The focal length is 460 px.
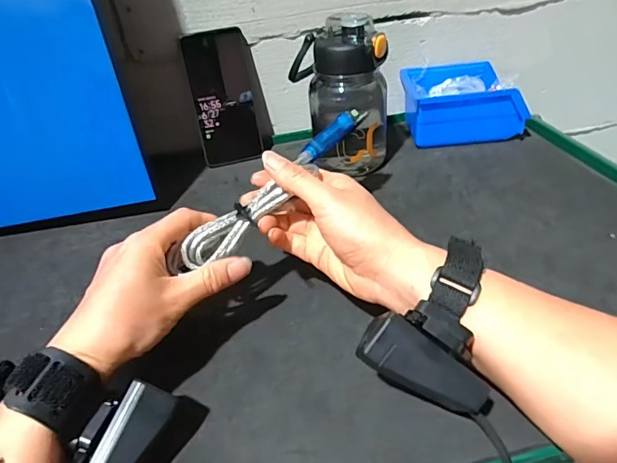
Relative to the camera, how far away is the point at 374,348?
0.261m

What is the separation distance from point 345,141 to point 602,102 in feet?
1.539

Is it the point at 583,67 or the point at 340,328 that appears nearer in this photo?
the point at 340,328

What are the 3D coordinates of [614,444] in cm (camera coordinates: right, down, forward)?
(15.3, 10.6, 23.7)

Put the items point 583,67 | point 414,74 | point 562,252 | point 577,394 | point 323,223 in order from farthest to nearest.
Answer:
1. point 583,67
2. point 414,74
3. point 562,252
4. point 323,223
5. point 577,394

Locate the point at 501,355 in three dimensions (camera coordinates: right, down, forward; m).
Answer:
(0.109, 0.070, 0.266)

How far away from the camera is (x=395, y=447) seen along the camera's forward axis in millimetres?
273

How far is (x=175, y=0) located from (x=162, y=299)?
1.259ft

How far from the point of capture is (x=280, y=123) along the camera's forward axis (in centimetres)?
62.5

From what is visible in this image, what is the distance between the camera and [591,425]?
0.797 feet

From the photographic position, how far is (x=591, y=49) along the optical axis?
2.178ft

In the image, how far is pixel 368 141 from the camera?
1.687ft

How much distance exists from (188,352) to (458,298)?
20.3 cm

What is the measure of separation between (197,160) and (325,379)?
1.260 ft

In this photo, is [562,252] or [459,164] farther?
[459,164]

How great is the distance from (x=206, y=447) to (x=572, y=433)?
0.207 m

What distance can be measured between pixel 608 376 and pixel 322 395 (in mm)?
163

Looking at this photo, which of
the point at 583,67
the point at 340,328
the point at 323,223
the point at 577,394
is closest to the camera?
the point at 577,394

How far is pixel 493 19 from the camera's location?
0.603m

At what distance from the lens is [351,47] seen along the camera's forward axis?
1.528 ft

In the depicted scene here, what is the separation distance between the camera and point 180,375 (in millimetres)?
335

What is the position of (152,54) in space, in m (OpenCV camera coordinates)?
(-0.185, -0.209, 0.531)

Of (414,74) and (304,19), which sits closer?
(304,19)
